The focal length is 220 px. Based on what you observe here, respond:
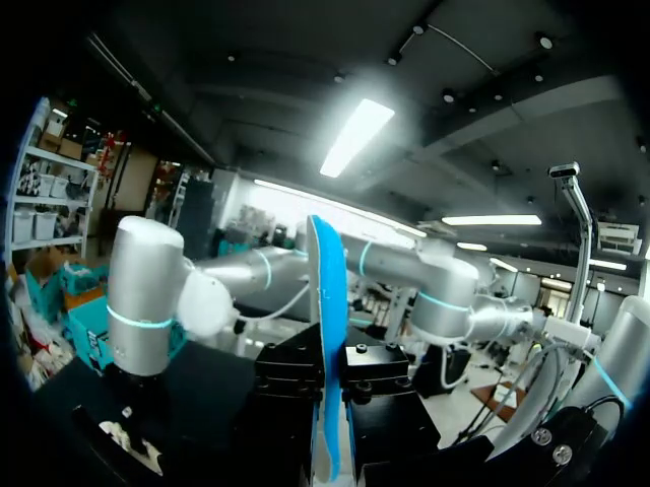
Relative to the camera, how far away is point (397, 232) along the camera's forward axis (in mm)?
6394

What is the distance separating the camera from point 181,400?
14.47 inches

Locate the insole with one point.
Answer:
(325,305)

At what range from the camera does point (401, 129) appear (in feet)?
8.710

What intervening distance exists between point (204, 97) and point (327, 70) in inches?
102.81

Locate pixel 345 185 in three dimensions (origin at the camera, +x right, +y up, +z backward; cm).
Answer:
(32.3, 188.9, -591.8)

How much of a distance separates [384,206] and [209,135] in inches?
196.72

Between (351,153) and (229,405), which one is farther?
(351,153)

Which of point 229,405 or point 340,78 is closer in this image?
point 229,405

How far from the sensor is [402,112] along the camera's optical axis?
2377 mm

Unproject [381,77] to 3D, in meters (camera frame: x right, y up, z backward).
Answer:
(0.548, 2.037, -1.857)

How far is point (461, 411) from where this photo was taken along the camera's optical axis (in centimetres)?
144.8

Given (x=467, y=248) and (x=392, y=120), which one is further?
(x=467, y=248)

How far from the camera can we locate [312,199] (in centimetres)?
610.4

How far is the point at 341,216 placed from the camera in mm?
6207

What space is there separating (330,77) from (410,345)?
3.438 metres

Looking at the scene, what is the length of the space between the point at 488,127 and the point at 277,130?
13.044 ft

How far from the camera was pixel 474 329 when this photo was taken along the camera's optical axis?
0.394m
